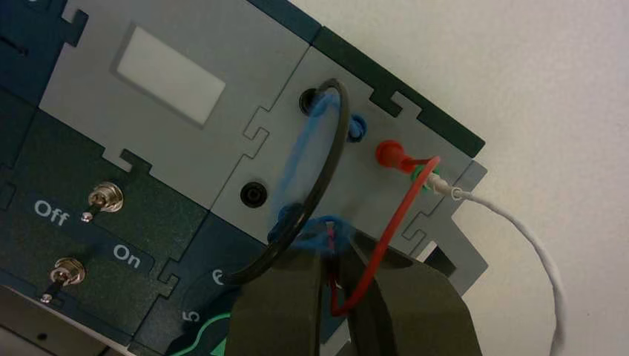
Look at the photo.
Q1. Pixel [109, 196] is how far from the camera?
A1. Maybe 6.4 inches.

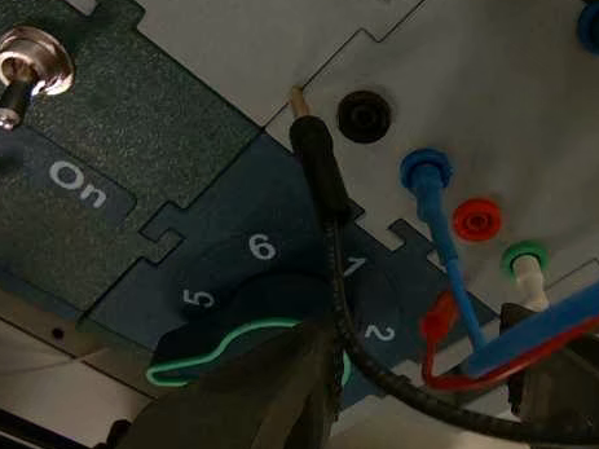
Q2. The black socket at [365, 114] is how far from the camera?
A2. Maybe 5.4 inches.

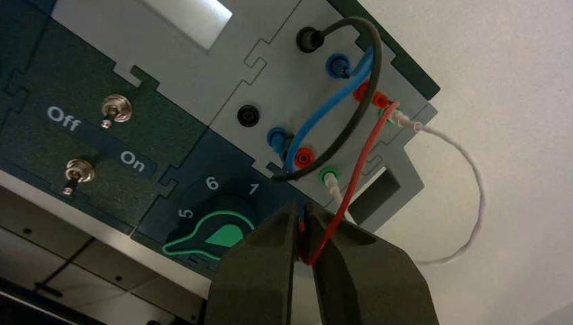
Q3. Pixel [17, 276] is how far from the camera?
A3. Maybe 16.9 inches.

